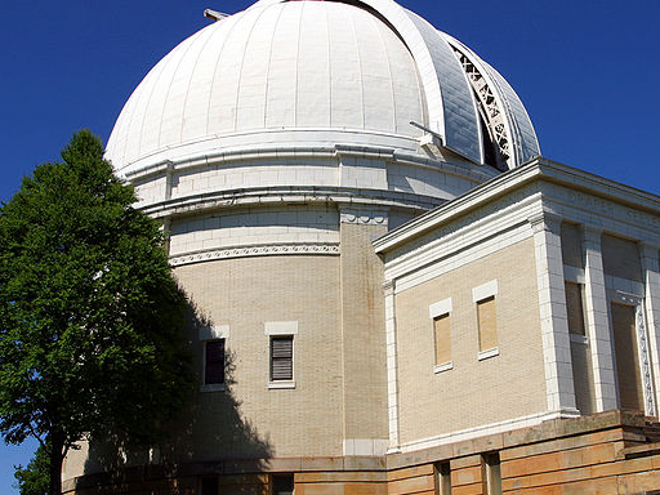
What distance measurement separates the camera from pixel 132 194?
1173 inches

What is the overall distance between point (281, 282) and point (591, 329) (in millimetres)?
9901

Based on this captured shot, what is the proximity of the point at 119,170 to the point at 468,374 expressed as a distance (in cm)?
1680

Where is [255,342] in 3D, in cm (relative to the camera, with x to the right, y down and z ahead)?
(-221, 283, 2950)

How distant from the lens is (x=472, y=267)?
87.4ft

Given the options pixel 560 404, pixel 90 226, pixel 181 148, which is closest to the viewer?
pixel 560 404

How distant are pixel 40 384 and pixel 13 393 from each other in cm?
72

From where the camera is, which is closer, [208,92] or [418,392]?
[418,392]

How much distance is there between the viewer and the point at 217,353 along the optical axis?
29961 millimetres

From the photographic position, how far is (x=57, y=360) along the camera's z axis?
2523 centimetres

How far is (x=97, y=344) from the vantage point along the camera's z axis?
87.1ft

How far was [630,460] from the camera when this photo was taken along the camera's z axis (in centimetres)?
2053

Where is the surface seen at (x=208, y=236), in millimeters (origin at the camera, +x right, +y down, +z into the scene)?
(-3823, -348, 31139)

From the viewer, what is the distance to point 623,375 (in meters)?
24.8

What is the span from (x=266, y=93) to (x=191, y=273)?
23.6 ft

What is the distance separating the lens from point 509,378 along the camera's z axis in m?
24.5

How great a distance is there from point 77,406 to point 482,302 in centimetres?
1098

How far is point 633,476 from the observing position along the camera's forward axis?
20.3 m

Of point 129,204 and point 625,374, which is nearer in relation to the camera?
point 625,374

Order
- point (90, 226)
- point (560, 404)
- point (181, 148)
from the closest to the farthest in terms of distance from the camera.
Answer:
point (560, 404), point (90, 226), point (181, 148)

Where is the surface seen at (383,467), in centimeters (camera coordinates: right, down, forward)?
(154, 633, 2815)

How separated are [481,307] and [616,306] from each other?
3.58 metres
